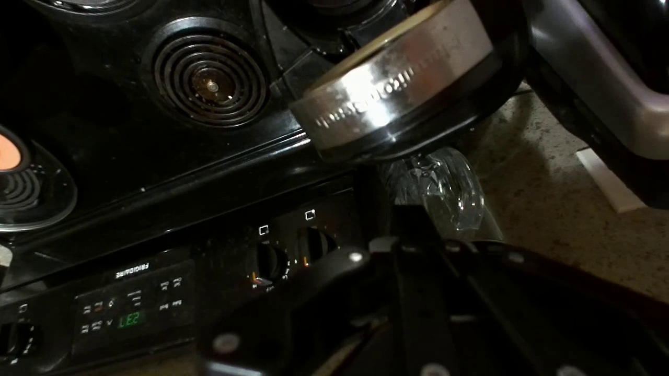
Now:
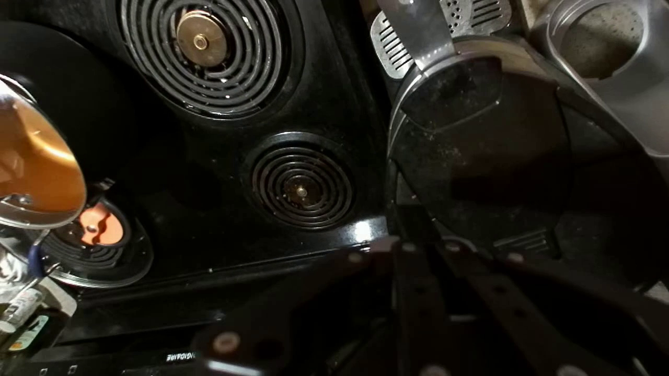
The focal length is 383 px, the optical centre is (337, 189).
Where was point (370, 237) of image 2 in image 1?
[294, 125]
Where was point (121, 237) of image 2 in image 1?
[19, 161]
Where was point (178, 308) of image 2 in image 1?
[120, 233]
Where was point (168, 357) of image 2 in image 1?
[117, 275]
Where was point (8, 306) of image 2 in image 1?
out of view
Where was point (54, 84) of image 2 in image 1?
out of view
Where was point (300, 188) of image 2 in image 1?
[209, 82]
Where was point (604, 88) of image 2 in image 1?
out of view
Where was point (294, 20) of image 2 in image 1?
out of view
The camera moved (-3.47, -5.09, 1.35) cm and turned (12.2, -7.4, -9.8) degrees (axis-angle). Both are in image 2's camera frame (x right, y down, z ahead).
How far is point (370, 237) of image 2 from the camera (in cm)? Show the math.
Match in image 1: (294, 125)
Lens distortion: small
Corrected for the turn = (294, 125) rotated by (-12.2, 7.4, 9.8) degrees = (348, 205)
Shift in y = 205 - 237 = -32 px
Pixels from centre = 205 - 189 = 16 px
Depth = (focal length * move down - pixels from centre * move ahead) / shift = (383 * (-5.09) - 16 * 1.35) / (-32) = (-1949.47 - 21.6) / (-32) = -1971.07 / (-32) = 61.6 cm
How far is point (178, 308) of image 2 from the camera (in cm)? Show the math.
Match in image 1: (120, 233)
Lens distortion: small
Corrected for the turn = (120, 233) rotated by (-12.2, 7.4, 9.8) degrees = (164, 280)
Shift in y = 280 - 308 = -28 px
Pixels from centre = 280 - 189 = 91 px
Depth = (focal length * move down - pixels from centre * move ahead) / shift = (383 * (-5.09) - 91 * 1.35) / (-28) = (-1949.47 - 122.85) / (-28) = -2072.32 / (-28) = 74.0 cm
